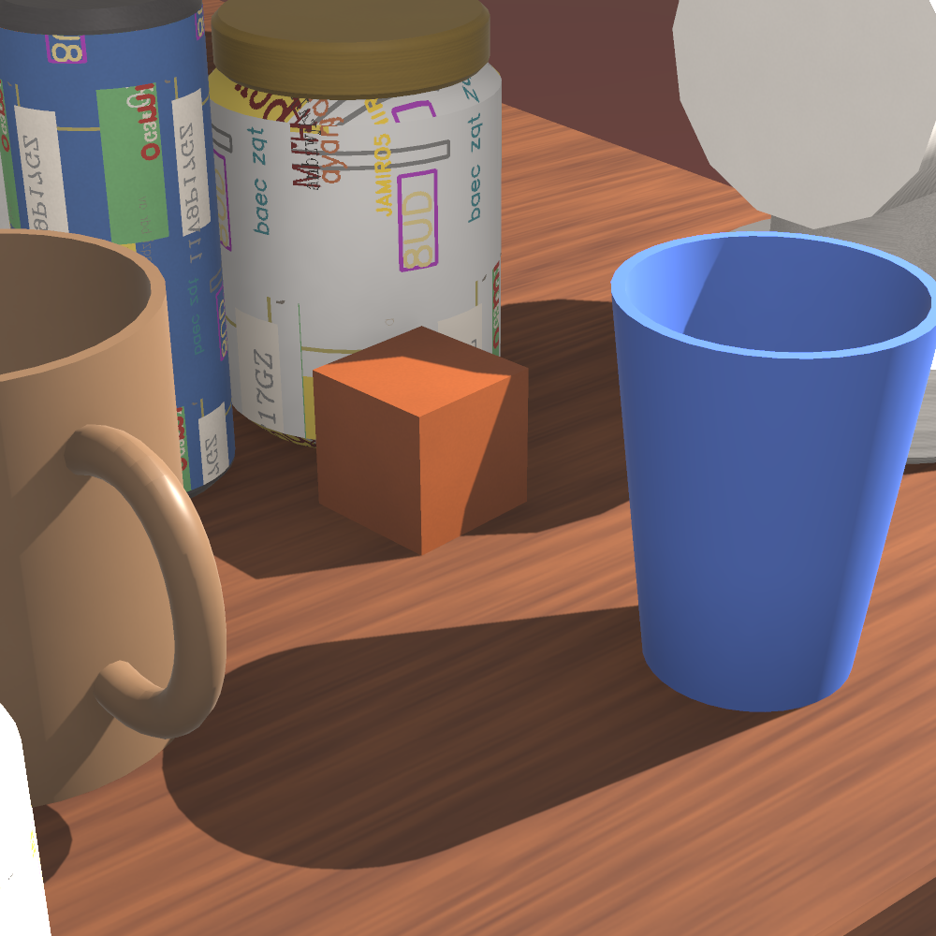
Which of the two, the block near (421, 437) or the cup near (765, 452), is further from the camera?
block
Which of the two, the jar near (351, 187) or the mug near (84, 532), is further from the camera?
jar
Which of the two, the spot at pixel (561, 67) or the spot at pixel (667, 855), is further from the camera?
spot at pixel (561, 67)
